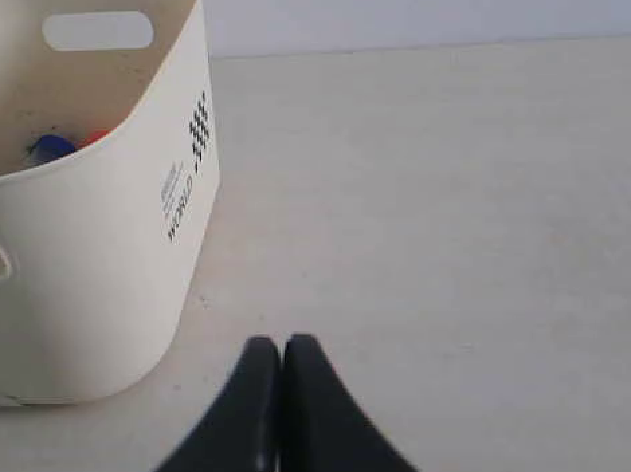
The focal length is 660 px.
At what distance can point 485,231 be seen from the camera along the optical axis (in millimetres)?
417

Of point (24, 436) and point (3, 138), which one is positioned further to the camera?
point (3, 138)

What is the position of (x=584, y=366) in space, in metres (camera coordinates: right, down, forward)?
(0.130, 0.063, 0.331)

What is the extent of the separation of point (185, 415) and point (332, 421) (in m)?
0.25

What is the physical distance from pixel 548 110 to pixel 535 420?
302 millimetres

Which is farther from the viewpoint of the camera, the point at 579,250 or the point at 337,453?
the point at 579,250

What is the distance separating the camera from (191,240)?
0.37m

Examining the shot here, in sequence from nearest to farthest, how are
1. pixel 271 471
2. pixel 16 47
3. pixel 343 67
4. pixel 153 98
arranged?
pixel 271 471, pixel 153 98, pixel 16 47, pixel 343 67

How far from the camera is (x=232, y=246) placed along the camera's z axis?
41.9 cm

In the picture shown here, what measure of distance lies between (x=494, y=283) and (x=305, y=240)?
11.6 centimetres

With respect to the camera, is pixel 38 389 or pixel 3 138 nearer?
pixel 38 389

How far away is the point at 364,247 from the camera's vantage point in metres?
0.41

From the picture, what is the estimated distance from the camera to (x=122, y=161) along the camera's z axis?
26.0 centimetres

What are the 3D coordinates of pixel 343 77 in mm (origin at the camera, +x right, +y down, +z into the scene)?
(25, -147, 606)

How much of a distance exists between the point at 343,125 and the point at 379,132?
0.102 feet

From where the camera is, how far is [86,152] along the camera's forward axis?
24.0cm

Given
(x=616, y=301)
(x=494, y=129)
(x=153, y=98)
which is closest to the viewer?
(x=153, y=98)

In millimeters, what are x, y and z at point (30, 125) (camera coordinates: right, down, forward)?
(-209, -81, 476)

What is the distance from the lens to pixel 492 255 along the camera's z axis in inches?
15.71

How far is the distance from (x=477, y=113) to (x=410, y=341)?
0.837 feet

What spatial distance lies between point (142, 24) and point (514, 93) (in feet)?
1.19

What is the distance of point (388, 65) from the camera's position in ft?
2.04

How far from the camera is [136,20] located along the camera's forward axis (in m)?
0.65
